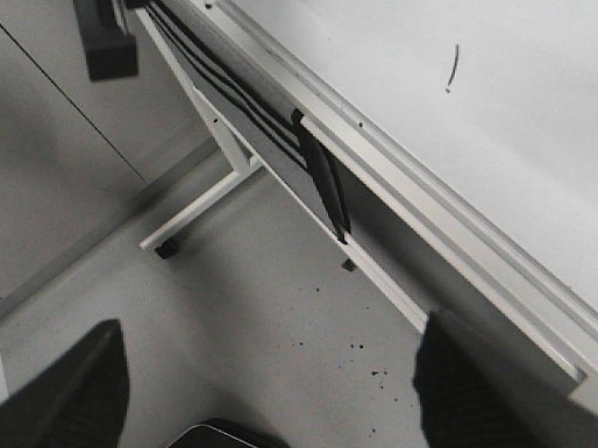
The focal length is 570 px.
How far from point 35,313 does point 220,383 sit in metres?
0.510

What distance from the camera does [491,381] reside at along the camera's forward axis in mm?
86

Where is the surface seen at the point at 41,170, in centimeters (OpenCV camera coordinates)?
(-49.6, -10.3, 108.1)

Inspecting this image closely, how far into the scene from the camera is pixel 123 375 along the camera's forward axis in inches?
4.17

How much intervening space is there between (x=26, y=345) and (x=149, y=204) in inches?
16.98

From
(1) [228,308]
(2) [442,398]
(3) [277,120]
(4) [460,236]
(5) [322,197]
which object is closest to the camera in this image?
(2) [442,398]

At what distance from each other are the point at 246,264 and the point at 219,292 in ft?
0.283

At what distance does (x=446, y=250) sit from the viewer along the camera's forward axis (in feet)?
1.406

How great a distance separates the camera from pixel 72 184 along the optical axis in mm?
1160

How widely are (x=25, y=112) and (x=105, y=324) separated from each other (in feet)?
3.227

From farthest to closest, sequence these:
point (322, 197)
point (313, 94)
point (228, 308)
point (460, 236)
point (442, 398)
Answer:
point (228, 308), point (322, 197), point (313, 94), point (460, 236), point (442, 398)

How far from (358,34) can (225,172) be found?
1109 mm

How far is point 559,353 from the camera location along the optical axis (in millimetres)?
380

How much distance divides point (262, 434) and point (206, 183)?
59.3cm

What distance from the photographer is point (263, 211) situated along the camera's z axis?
4.412ft

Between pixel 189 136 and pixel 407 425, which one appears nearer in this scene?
pixel 407 425

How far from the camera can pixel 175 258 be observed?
4.393 ft

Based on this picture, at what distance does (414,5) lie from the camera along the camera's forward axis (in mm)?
231

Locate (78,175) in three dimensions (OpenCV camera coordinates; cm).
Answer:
(-45.1, -10.0, 115.0)

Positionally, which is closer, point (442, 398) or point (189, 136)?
point (442, 398)

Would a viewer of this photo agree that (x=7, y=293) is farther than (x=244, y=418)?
Yes

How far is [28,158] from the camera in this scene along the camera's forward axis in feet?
3.408

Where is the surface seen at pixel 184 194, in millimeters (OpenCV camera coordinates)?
(-282, -72, 1390)
